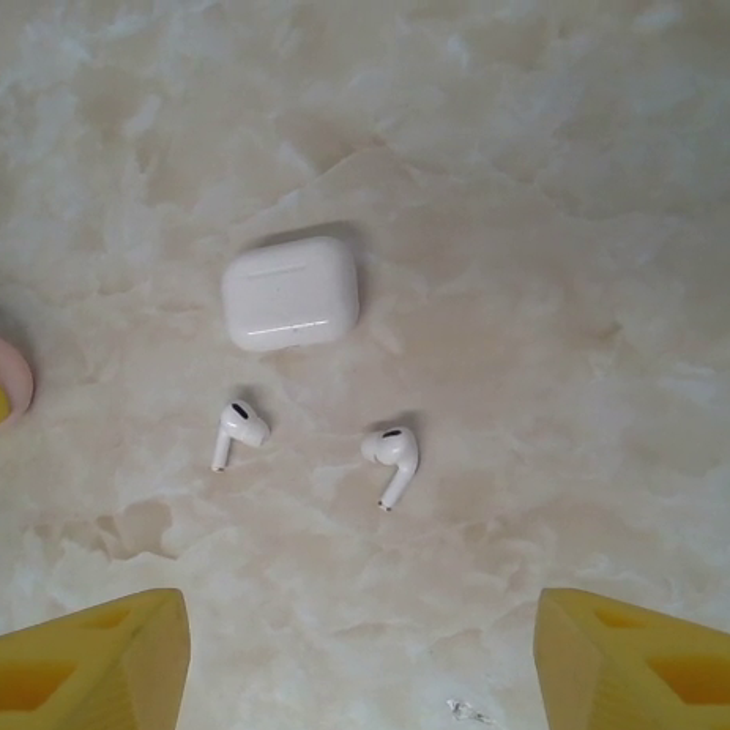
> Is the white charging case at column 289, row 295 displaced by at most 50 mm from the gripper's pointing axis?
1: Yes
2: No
1: Yes
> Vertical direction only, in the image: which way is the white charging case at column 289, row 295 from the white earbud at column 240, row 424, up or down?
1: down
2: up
2: up
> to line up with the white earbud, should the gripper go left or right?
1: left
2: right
1: left
